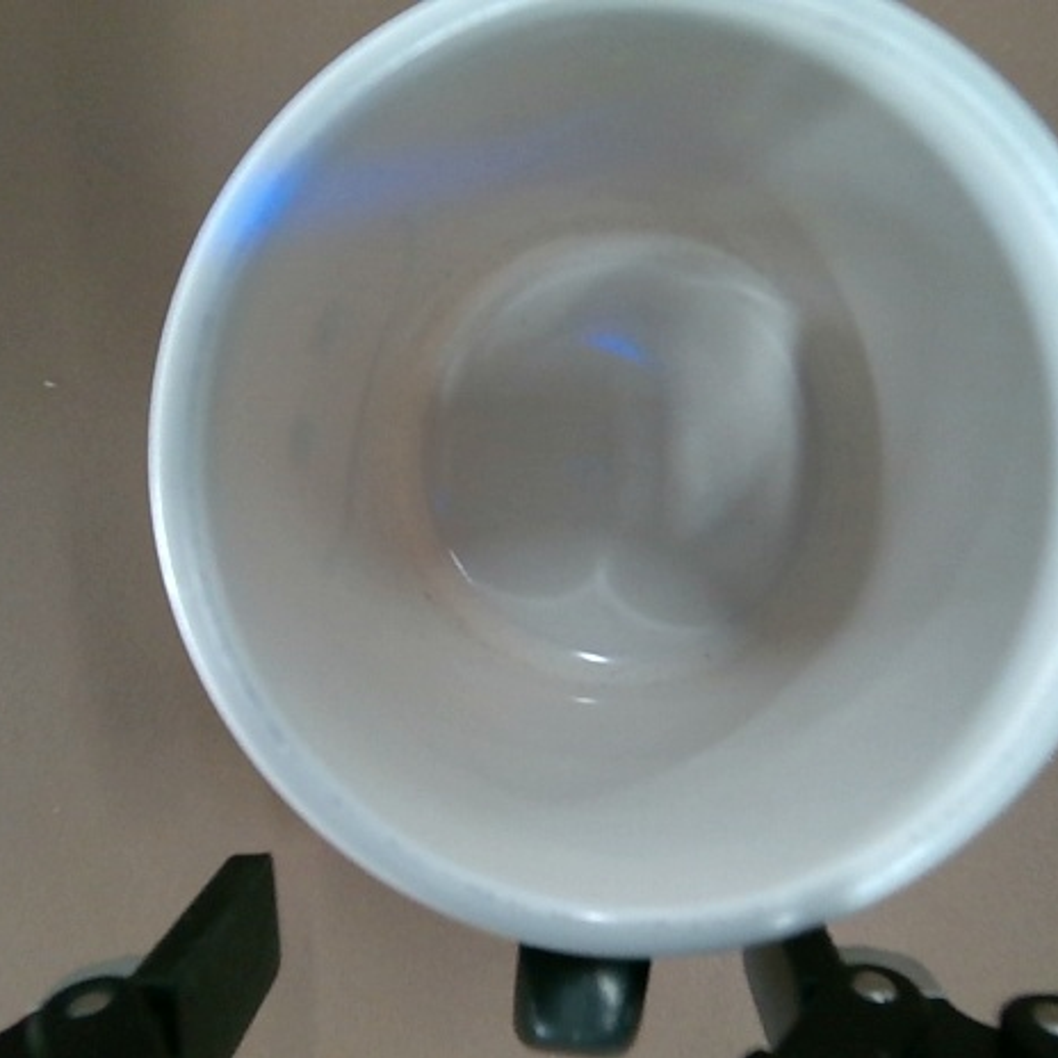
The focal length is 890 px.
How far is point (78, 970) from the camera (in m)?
0.177
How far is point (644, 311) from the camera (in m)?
0.159
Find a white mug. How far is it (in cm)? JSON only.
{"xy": [657, 404], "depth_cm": 16.1}
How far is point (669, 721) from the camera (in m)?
0.136
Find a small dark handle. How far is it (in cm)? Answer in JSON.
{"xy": [575, 1004], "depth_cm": 10.6}
